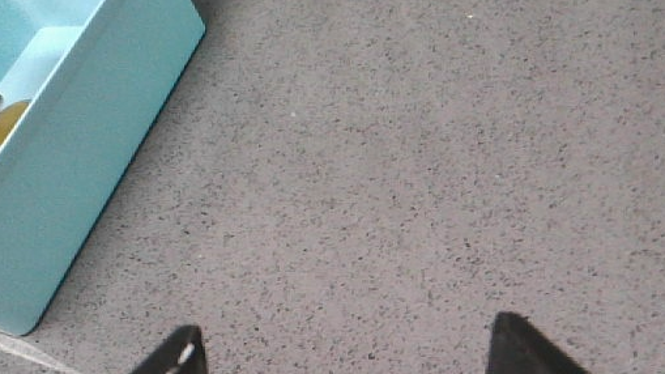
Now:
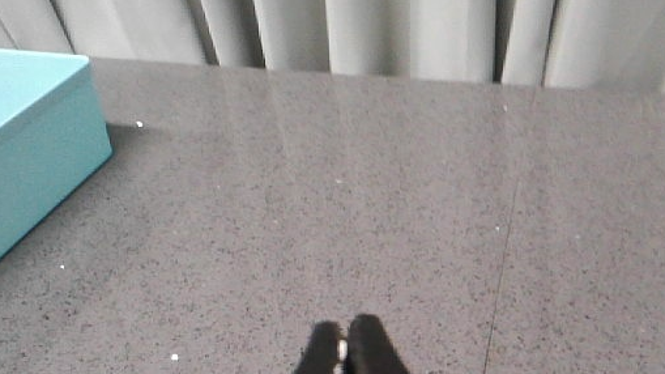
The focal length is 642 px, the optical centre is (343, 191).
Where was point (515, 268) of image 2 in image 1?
out of view
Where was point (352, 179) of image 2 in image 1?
[487, 10]
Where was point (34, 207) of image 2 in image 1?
[143, 110]
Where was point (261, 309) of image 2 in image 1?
[410, 195]
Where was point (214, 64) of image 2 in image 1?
out of view
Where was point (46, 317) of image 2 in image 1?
[186, 231]
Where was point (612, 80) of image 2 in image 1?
out of view
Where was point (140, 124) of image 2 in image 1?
out of view
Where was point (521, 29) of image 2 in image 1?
out of view
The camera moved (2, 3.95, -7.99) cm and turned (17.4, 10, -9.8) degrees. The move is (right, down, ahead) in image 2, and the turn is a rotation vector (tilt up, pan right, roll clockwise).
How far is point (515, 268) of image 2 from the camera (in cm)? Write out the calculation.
In image 1: out of view, so can't triangulate
Estimated depth ≈ 47.5 cm
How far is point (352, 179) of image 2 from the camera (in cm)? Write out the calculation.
In image 1: (487, 10)
Lens distortion: small
Without the rotation = (487, 10) rotated by (-17.4, -10, 9.8) degrees = (380, 227)
Disparity in y = 227 − 179 = 48 px
Pixels from centre = 227 − 191 = 36 px
Depth = (focal length × move down − pixels from centre × move ahead) ÷ disparity = (642 × 3.95 − 36 × (-7.99)) ÷ 48 = (2535.9 − (-287.64)) ÷ 48 = 2823.54 ÷ 48 = 58.8 cm
